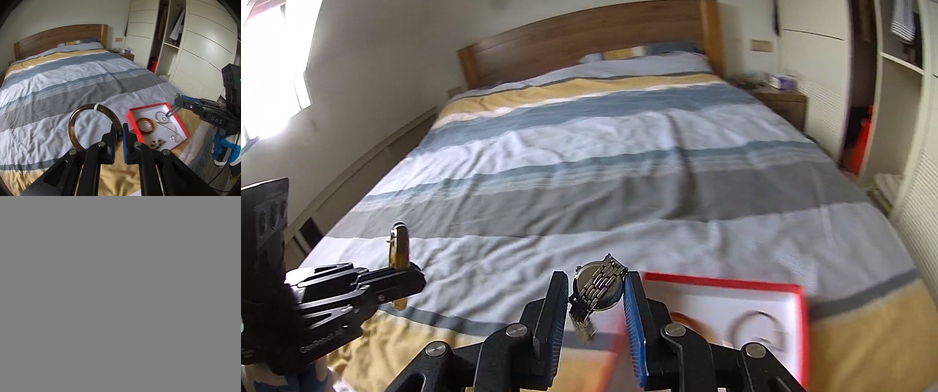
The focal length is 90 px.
The camera is separated from the spot at pixel (73,109) by 36 centimetres.
The z-distance from the camera to the spot at pixel (184,36) is 81 centimetres.
Measured from the camera, the red-rimmed box at (159,123) is 36 centimetres away.
